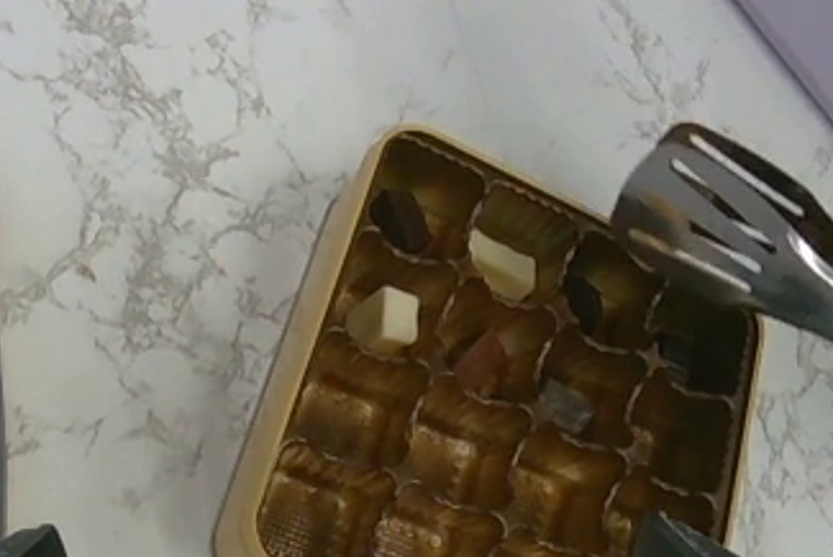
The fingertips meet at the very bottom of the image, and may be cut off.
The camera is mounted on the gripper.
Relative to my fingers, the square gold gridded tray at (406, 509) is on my right.
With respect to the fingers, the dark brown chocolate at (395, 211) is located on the right.
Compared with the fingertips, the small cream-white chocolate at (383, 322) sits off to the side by 12 mm right.
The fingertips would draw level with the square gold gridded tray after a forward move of 133 mm.
